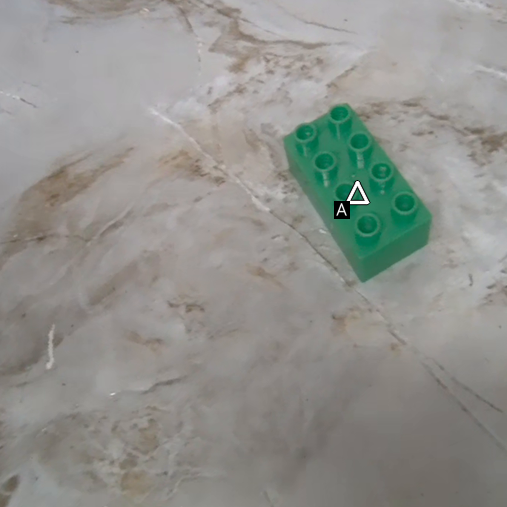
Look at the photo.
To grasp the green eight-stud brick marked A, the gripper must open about 0.034 metres.
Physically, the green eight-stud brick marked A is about 0.067 metres in length.
